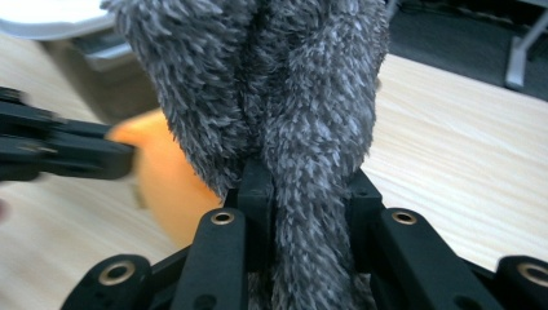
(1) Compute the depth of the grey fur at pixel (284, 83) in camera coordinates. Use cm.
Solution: 8.6cm.
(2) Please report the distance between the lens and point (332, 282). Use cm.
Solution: 7.0cm.
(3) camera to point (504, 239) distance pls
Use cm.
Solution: 25.3cm.
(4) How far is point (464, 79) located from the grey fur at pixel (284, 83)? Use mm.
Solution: 413mm.
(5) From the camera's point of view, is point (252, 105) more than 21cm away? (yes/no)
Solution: No.
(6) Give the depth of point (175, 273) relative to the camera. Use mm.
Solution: 65mm.
